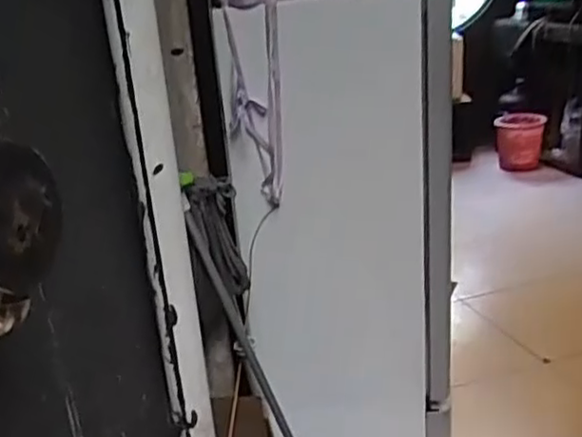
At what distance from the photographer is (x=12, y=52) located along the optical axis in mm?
1235

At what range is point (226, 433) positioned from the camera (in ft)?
5.128

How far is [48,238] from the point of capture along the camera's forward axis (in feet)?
1.817

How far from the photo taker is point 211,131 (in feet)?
4.866

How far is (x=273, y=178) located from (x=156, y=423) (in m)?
0.634

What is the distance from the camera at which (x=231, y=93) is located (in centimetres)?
149.5

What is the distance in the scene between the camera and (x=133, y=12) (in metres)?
1.108

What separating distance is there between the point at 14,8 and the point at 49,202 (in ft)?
2.401

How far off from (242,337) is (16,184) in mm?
1095

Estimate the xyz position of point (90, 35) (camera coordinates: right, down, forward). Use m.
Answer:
(-0.328, -0.295, 1.150)

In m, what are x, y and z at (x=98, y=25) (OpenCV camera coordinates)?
(-0.309, -0.306, 1.130)

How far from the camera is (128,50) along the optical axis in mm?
1136

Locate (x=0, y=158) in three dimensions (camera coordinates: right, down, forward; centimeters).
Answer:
(-21.4, -4.4, 50.7)

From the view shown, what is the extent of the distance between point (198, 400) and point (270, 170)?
56.3 centimetres

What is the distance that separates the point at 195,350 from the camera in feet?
4.725

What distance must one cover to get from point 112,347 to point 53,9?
22.02 inches

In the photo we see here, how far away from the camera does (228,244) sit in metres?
1.471

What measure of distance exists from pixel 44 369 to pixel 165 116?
53.3 cm
